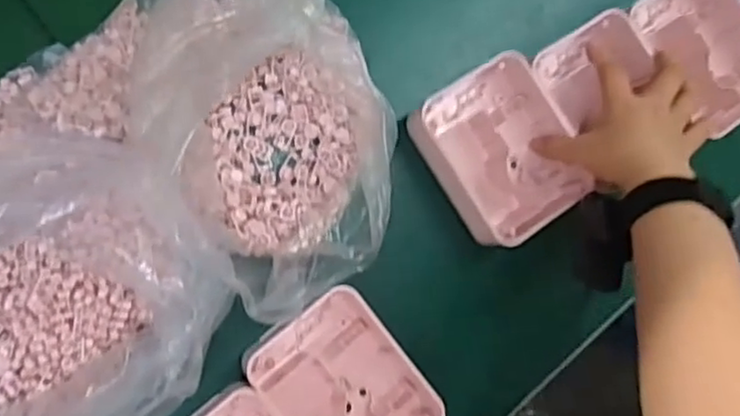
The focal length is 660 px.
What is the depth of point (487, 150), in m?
0.501
